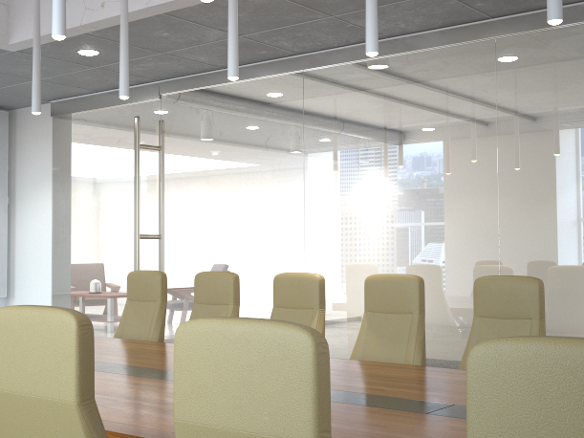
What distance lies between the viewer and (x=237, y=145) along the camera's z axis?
8893mm

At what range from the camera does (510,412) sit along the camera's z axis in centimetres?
158

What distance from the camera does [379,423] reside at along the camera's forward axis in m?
3.31

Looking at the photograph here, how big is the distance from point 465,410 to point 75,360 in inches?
73.1

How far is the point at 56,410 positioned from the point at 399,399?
6.16 ft

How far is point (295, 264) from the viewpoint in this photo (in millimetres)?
8394

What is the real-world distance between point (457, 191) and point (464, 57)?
1156 millimetres

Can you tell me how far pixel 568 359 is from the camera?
1522 mm

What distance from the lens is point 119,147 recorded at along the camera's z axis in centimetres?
1000

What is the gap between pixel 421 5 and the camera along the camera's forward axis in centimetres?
676

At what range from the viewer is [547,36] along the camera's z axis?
6.94 meters

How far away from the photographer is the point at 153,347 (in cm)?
589

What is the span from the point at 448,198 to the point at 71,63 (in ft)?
13.4

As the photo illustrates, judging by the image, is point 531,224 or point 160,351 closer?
point 160,351

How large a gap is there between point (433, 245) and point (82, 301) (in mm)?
4811

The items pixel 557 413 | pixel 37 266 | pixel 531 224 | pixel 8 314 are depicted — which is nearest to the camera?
pixel 557 413

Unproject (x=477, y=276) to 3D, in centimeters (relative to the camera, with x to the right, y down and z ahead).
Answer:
(157, 49, 725)

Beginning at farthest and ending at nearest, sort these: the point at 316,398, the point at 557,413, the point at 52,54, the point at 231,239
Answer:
1. the point at 231,239
2. the point at 52,54
3. the point at 316,398
4. the point at 557,413

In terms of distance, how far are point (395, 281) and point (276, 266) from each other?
297 cm

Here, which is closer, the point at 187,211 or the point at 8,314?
the point at 8,314

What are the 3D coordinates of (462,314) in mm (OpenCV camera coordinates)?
(1451, 812, 7326)

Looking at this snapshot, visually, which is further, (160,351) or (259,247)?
(259,247)

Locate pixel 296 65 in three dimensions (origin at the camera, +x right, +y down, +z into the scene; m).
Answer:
(0.05, -1.52, 8.42)
